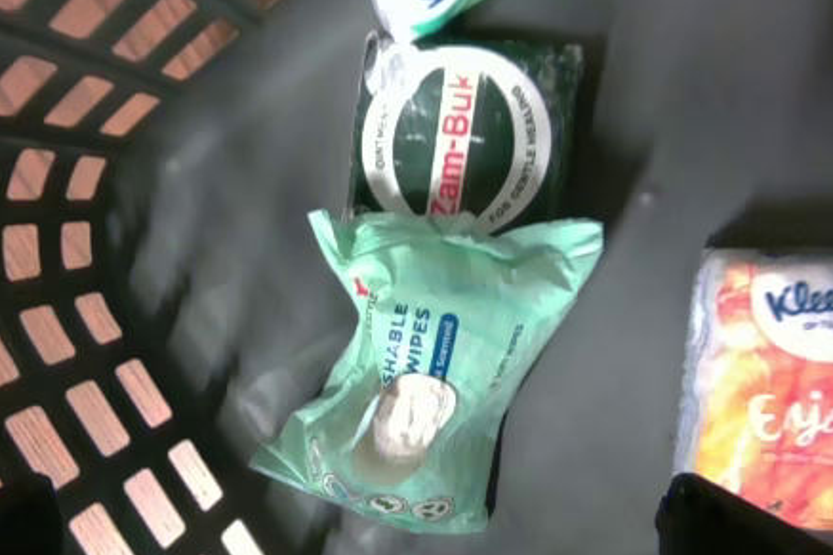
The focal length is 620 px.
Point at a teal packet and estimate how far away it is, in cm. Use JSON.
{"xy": [460, 294], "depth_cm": 15.7}
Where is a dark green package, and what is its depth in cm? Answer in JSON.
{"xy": [466, 102], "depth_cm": 17.9}
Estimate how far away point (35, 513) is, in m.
0.090
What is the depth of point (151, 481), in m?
0.208
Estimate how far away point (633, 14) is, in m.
0.184
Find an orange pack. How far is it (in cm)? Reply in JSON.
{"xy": [816, 327], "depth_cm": 15.7}
